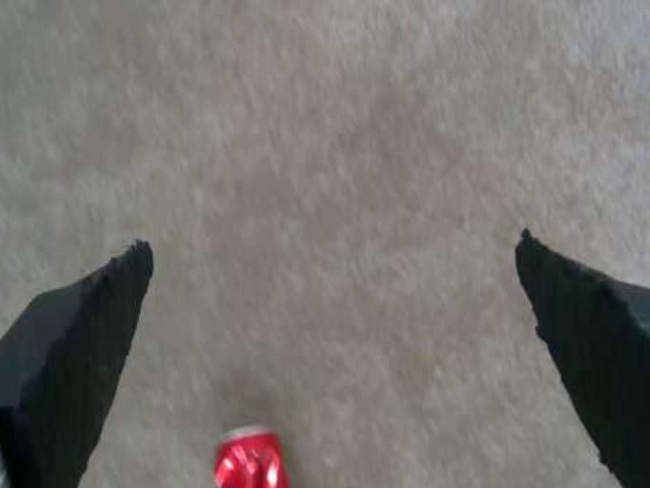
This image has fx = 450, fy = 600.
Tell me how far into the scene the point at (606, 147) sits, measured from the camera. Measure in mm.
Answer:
462 millimeters
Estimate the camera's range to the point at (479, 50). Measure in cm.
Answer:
46.4 centimeters
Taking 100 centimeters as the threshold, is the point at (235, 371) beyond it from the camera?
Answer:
nope
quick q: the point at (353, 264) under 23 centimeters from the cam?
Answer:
nope
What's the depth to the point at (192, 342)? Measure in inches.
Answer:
15.6 inches
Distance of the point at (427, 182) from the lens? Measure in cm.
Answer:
44.6 centimeters
